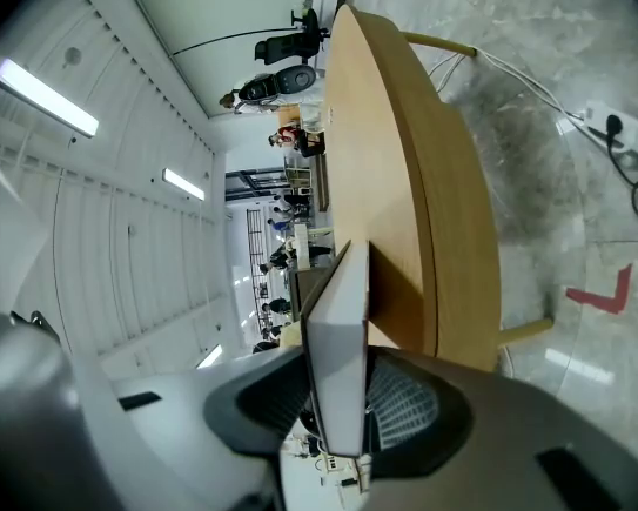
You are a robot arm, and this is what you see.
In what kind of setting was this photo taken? The photo was taken in a large indoor workspace with people in the background.
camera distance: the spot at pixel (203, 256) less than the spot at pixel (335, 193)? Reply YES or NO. NO
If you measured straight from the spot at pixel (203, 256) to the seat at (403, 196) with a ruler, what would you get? 378 centimeters
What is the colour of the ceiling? The ceiling is white.
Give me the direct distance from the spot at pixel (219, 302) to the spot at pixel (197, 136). 347 centimeters
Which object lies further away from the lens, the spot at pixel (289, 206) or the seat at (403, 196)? the spot at pixel (289, 206)
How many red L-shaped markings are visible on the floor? There is one red L-shaped marking on the floor.
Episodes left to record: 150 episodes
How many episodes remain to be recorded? There are 150 episodes left to record.
